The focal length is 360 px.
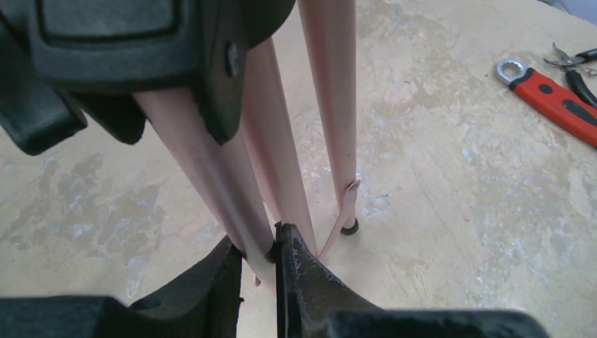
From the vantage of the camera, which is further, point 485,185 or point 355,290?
point 485,185

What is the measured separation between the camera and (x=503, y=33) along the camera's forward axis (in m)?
0.441

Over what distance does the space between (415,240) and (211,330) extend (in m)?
0.298

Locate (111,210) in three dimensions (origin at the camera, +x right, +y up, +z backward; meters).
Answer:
(-0.198, -0.044, -0.366)

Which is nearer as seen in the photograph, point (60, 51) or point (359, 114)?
point (60, 51)

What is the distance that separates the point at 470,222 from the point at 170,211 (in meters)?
0.298

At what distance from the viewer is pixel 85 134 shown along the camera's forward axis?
0.408m

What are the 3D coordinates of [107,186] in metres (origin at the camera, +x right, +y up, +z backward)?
(-0.208, -0.019, -0.378)

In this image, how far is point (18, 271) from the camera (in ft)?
1.123

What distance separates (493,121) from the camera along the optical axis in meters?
0.391

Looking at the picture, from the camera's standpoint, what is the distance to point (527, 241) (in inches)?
13.28

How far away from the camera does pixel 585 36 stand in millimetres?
433

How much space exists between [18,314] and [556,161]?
443mm

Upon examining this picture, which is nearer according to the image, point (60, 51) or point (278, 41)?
point (60, 51)

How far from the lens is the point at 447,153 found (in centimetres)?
37.8

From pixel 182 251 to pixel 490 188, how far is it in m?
0.311

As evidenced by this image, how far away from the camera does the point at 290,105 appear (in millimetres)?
412

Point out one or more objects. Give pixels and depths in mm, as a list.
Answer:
- red-handled wrench (561, 107): 378 mm
